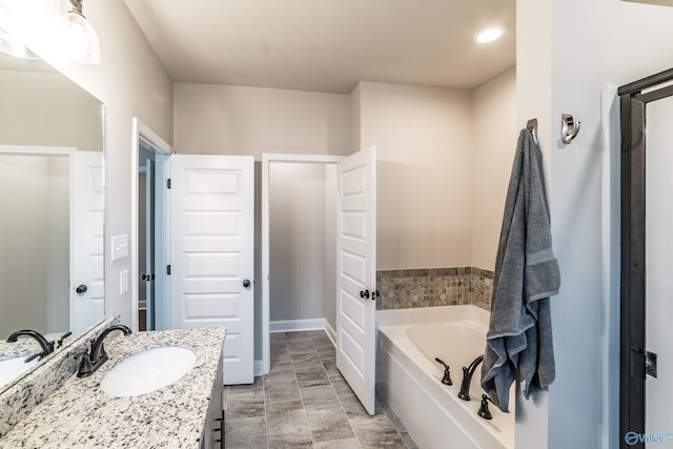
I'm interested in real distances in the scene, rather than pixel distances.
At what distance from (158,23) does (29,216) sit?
155cm

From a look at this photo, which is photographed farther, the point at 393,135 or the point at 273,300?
the point at 273,300

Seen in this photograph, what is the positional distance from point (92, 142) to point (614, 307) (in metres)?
2.22

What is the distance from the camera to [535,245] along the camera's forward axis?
1119 millimetres

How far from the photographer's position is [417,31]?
210cm

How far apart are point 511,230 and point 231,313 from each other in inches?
95.3

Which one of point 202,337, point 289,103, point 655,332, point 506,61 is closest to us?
point 655,332

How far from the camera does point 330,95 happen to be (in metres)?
3.17

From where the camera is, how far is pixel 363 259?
2500 mm

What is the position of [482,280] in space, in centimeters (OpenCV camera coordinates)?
(131, 50, 292)

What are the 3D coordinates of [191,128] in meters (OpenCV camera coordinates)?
(-1.31, -0.86, 2.94)

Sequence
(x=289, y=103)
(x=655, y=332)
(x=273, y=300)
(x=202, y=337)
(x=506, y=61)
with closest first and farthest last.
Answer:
(x=655, y=332) < (x=202, y=337) < (x=506, y=61) < (x=289, y=103) < (x=273, y=300)

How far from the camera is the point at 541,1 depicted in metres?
1.16

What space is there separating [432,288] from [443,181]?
39.1 inches

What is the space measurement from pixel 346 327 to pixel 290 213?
196 centimetres

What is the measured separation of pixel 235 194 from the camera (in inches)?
112

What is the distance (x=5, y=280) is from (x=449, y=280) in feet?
9.59

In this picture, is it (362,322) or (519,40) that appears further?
(362,322)

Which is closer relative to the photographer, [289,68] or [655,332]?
[655,332]

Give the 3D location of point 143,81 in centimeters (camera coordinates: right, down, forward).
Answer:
(-126, -94, 213)

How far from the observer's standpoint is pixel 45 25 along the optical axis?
1.17m

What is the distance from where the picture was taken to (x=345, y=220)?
2.90 m

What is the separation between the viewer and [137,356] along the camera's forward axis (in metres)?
1.40
